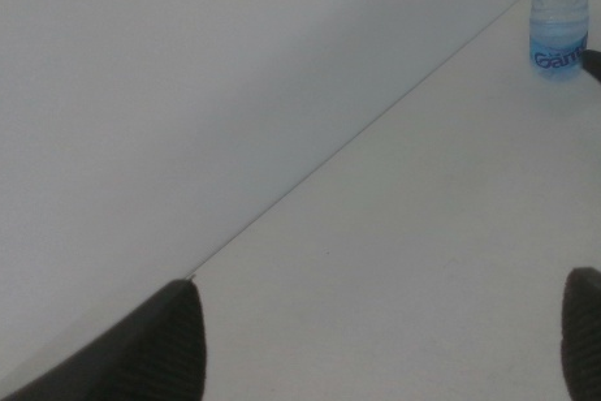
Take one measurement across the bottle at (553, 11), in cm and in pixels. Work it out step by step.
Actual size: about 6.2 cm
Endpoints: (531, 11), (587, 11)
Apparent size = 587 - 531 = 56 px
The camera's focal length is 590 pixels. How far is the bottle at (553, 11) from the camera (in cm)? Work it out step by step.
Depth = focal length * actual size / apparent size = 590 * 6.2 / 56 = 65.3 cm
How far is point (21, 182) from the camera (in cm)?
49.2
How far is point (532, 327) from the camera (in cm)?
55.4
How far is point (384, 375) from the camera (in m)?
0.566
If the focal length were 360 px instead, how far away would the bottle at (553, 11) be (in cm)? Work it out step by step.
Depth = focal length * actual size / apparent size = 360 * 6.2 / 56 = 39.9 cm
